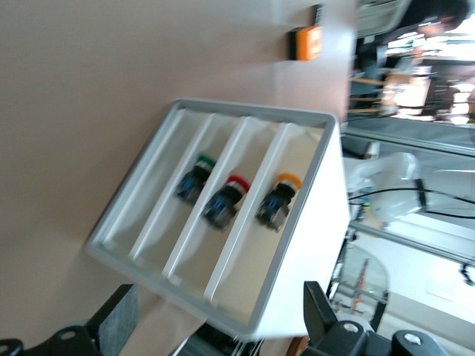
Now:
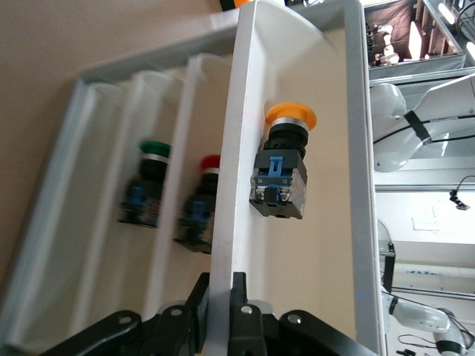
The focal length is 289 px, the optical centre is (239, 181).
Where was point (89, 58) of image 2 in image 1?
[184, 90]
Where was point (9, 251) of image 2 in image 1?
[113, 192]
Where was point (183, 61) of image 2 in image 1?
[239, 115]
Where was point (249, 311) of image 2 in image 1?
on the gripper
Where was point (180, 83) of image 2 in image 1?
[233, 125]
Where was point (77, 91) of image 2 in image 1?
[172, 111]
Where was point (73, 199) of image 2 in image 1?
[152, 174]
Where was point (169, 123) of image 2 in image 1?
[220, 145]
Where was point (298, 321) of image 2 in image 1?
on the gripper
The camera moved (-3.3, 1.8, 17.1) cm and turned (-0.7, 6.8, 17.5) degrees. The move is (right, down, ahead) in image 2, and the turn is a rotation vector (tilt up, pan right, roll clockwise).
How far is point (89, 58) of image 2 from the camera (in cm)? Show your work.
Match in image 1: (184, 90)
Lens distortion: small
With the camera's turn undone = (184, 90) rotated by (0.7, -6.8, -17.5) degrees = (121, 110)
Parallax in y = 110 - 58 = 52 px
Pixels from centre = 110 - 181 = -71 px
Depth = (focal length * move down - pixels from centre * move ahead) / parallax = (289 * 1.8 - (-71) * 17.1) / 52 = (520.2 - (-1214.1)) / 52 = 1734.3 / 52 = 33.4 cm
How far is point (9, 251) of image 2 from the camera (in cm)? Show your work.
Match in image 1: (113, 192)
Lens distortion: small
With the camera's turn undone = (113, 192) rotated by (0.7, -6.8, -17.5) degrees = (80, 234)
Parallax in x = 80 - 9 = 71 px
Pixels from centre = 80 - 239 = -159 px
Depth = (focal length * move right - pixels from centre * move ahead) / parallax = (289 * (-3.3) - (-159) * 17.1) / 71 = (-953.7 - (-2718.9)) / 71 = 1765.2 / 71 = 24.9 cm
